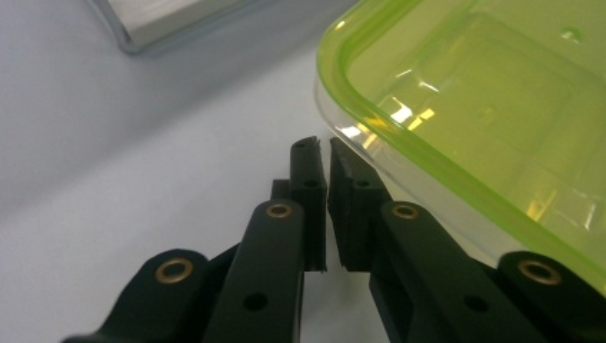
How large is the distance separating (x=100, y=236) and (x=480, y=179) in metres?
0.144

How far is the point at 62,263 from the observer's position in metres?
0.107

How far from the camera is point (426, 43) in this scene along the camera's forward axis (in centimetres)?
16.1

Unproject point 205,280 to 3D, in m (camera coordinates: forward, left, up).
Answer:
(0.060, 0.019, -0.021)

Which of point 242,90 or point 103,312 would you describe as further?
point 242,90

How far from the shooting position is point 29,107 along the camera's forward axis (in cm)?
13.0

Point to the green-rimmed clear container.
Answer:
(486, 107)

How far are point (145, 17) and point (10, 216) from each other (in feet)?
0.310

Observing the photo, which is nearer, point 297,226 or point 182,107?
point 297,226

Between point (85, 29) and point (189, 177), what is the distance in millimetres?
97

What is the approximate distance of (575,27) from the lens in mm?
170

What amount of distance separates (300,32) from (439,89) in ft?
0.240

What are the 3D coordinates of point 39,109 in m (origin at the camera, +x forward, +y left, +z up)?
(0.130, 0.112, 0.026)

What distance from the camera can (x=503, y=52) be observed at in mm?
162

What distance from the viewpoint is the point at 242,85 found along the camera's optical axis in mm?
141

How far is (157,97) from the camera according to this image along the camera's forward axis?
0.136 metres

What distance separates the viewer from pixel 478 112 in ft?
0.457

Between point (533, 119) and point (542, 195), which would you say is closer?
point (542, 195)
